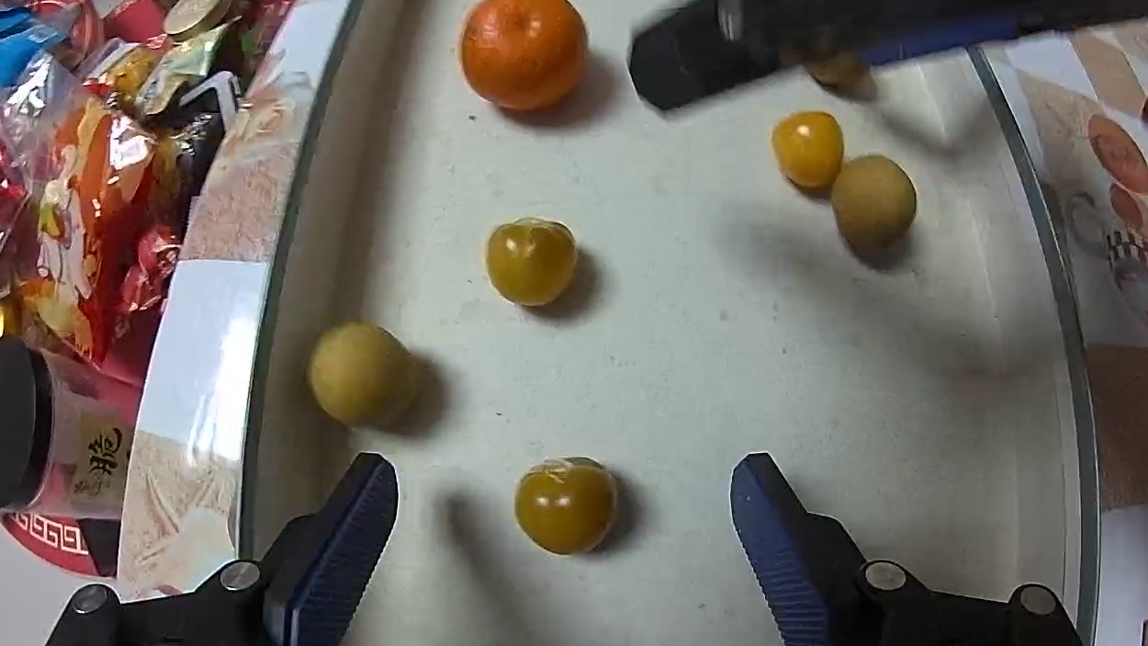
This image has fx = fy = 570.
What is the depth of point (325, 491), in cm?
13.8
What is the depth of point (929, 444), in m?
0.131
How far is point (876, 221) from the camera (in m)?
0.132
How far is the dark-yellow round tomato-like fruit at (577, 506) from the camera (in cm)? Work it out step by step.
Physical size ≈ 2.3 cm
Edge pixels: (513, 506), (619, 506)
Apparent size = 619 - 513 = 106 px
Depth = focal length × physical size / apparent size = 570 × 2.3 / 106 = 12.4 cm
